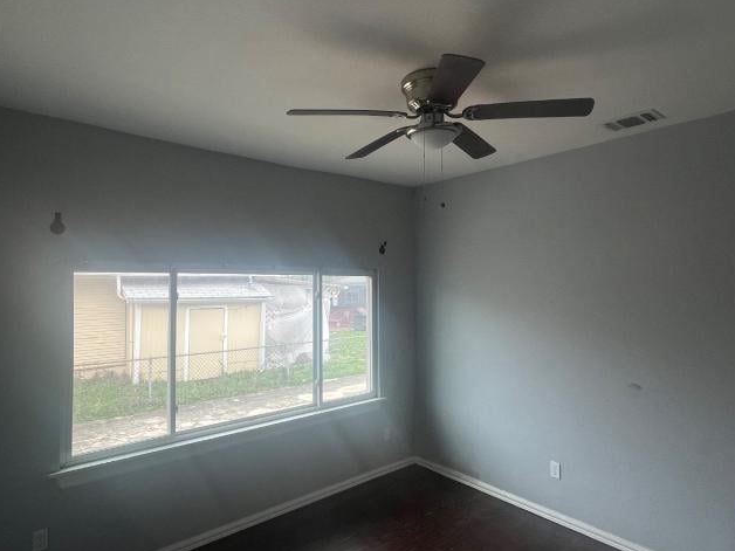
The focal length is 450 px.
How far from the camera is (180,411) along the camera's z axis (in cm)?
305

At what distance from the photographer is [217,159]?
10.6 ft

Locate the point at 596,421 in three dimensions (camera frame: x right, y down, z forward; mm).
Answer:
(1567, 1002, 3067)

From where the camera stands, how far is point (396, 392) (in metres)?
4.25

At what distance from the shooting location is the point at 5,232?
7.96ft

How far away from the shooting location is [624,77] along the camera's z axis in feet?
6.91

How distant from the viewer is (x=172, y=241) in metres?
2.99

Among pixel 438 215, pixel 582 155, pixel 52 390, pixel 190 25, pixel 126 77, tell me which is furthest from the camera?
pixel 438 215

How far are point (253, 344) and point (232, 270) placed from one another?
589 mm

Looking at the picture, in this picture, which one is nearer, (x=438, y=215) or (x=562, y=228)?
(x=562, y=228)

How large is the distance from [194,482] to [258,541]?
0.58 meters

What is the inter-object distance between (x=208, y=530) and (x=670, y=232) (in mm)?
3550

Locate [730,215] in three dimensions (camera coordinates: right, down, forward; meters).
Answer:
(2.04, -0.34, 2.51)

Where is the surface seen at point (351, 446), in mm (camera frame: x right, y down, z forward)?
(-136, 1476, 3875)

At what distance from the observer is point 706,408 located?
2593 mm

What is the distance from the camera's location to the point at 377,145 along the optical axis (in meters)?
2.14

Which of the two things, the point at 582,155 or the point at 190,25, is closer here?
the point at 190,25

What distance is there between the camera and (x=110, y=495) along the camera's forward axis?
2.66 meters

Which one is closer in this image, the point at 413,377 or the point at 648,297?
the point at 648,297

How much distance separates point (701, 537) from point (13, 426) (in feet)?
12.8

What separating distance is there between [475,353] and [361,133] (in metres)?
2.11

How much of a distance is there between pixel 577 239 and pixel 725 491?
1704 mm

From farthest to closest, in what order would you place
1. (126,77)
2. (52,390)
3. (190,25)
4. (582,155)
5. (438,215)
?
(438,215)
(582,155)
(52,390)
(126,77)
(190,25)
